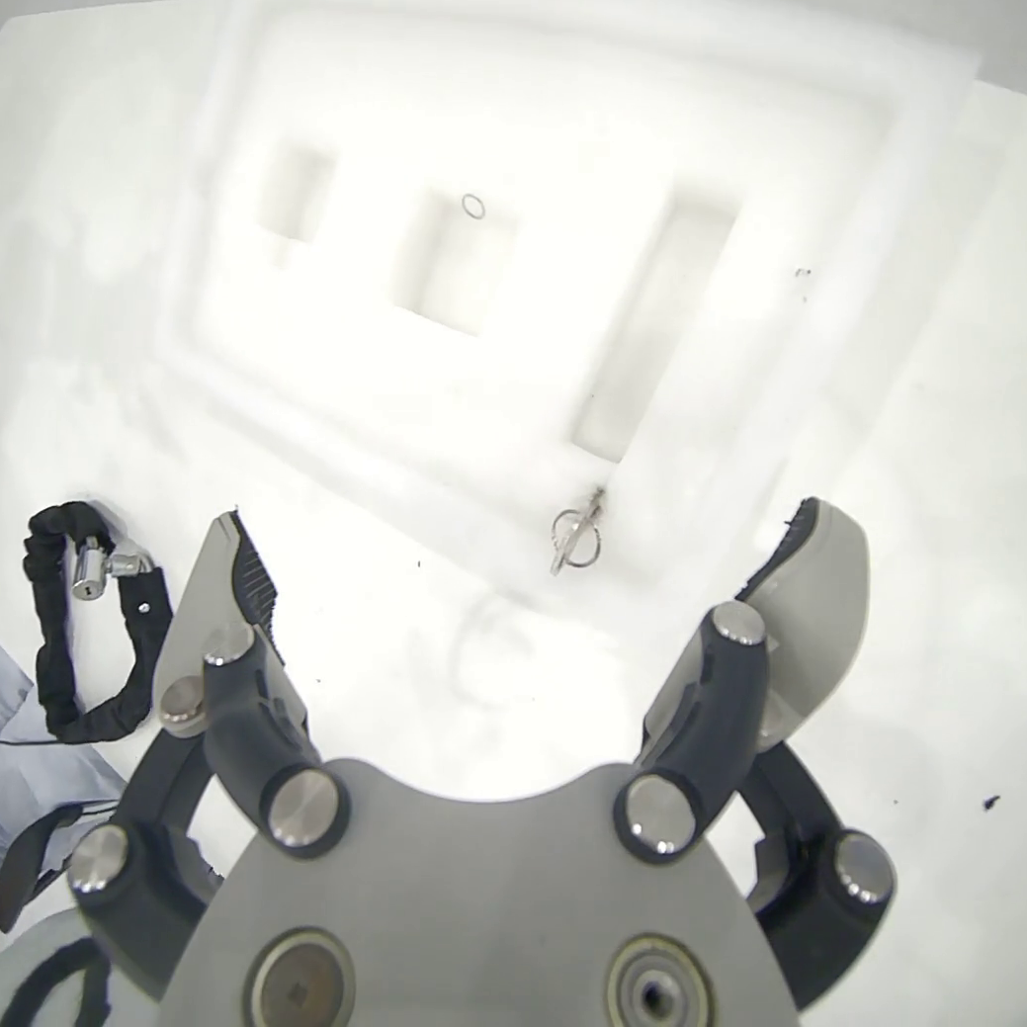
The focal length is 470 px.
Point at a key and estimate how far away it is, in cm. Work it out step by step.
Pixel: (576, 542)
Edges: (552, 529), (599, 532)
Size in pixels = √((599 - 552)² + (532 - 529)²) = 47 px
Actual size ≈ 1.8 cm
Depth = focal length × actual size / size in pixels = 470 × 1.8 / 47 = 18.0 cm
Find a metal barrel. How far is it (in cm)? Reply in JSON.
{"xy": [89, 566], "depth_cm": 31.1}
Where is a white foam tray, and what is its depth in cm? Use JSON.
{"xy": [801, 113], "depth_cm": 14.1}
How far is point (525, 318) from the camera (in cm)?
18.5
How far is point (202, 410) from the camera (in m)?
0.30
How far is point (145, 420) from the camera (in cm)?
32.6
